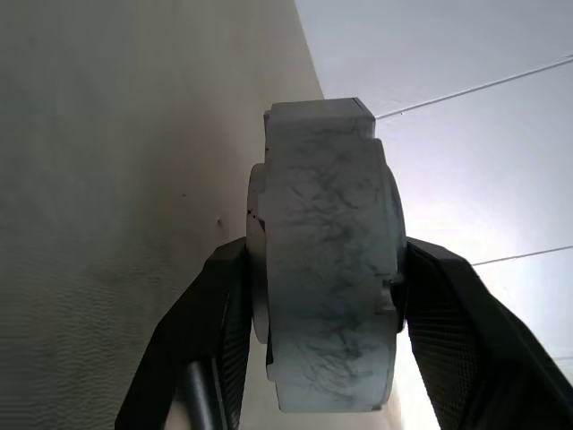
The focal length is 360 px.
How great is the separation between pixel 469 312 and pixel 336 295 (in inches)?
1.01

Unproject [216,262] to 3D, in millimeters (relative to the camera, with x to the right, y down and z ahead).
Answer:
(-15, 10, 78)

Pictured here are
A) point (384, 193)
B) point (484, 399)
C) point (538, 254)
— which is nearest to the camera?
point (484, 399)

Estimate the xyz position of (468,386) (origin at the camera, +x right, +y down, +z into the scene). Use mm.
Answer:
(33, 30, 63)

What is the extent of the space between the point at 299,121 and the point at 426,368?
0.219 ft

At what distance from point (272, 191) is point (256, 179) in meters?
0.012

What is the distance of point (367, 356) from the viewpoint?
7.7cm

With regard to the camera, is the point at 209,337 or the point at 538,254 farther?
the point at 538,254

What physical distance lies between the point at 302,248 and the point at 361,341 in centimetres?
2.3

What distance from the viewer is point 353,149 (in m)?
0.089

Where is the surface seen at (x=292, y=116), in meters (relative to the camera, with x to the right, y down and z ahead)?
(0.002, -0.028, 0.098)

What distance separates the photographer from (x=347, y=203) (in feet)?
0.262

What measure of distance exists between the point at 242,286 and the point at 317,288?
1.6 cm

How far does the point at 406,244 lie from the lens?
8.7 centimetres

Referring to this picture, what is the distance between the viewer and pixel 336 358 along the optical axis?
79 mm

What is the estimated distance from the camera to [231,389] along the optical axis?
6.8 centimetres

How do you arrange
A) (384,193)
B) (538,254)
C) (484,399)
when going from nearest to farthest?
(484,399) < (384,193) < (538,254)

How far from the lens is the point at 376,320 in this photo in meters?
0.074

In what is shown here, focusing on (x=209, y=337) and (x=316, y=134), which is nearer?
(x=209, y=337)

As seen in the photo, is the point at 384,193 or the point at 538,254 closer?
the point at 384,193

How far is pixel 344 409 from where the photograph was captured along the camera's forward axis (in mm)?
88

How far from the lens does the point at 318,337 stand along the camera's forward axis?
0.078 metres
